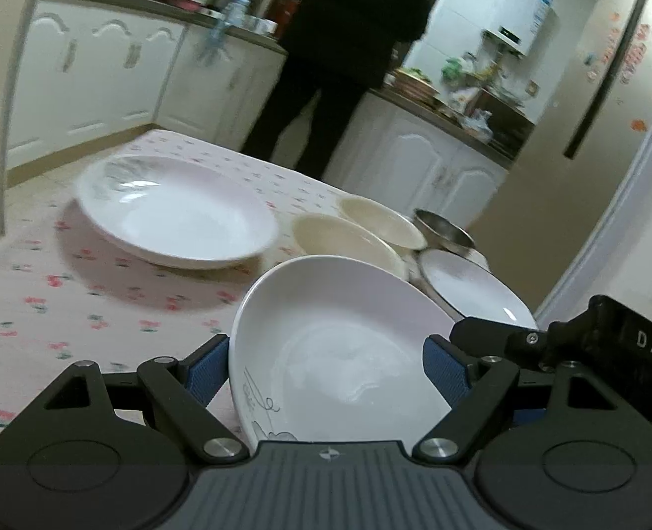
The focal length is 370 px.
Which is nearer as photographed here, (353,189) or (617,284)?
(617,284)

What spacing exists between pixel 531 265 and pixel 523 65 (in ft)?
4.95

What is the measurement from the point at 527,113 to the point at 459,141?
0.67m

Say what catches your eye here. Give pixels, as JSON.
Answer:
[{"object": "deep white ceramic plate", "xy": [337, 359]}]

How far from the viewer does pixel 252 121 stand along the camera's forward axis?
160.4 cm

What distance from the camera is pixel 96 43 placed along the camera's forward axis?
933mm

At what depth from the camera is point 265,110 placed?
1.36 meters

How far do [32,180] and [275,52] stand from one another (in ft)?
3.77

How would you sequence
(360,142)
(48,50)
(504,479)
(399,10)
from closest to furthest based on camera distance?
1. (504,479)
2. (48,50)
3. (399,10)
4. (360,142)

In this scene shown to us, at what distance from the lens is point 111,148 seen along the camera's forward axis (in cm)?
140.0

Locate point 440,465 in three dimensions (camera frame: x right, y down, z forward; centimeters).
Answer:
(2.0, 3.6, 5.7)

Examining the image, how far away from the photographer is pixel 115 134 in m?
1.38

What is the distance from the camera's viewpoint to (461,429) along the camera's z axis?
65 millimetres

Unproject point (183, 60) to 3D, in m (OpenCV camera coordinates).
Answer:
(-0.697, -0.975, 1.496)

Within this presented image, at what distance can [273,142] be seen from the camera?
1427 millimetres

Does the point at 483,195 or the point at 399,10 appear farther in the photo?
the point at 483,195

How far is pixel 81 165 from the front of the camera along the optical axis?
1.20 meters

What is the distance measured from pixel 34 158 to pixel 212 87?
90.4 cm
